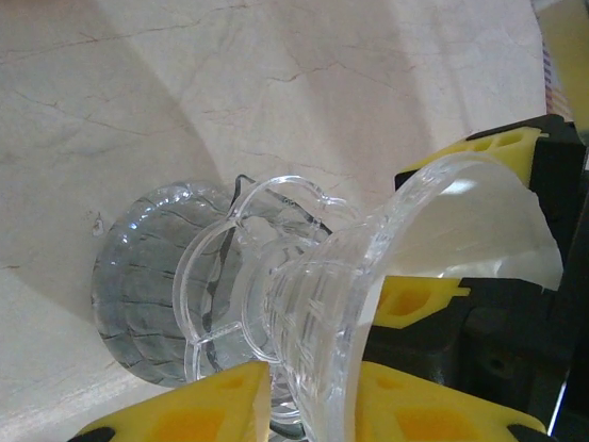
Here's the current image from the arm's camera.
How much distance separates the camera from the point at 111,272 (millimeters)? Use a full sentence. From the lens, the point at 111,272 is about 209 mm away.
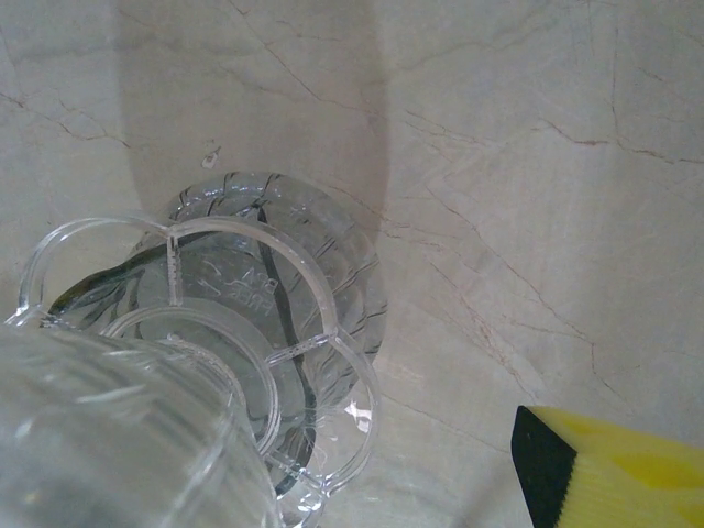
How much distance separates the camera from the point at 143,121 (millimeters)? Use a full sentence. From the lens, the point at 143,121 is about 188 mm away.
